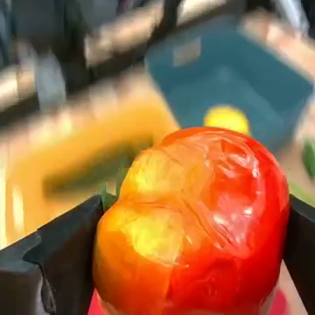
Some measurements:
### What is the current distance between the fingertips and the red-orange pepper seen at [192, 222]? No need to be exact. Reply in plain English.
The distance separating the red-orange pepper seen at [192, 222] from the fingertips is 3cm.

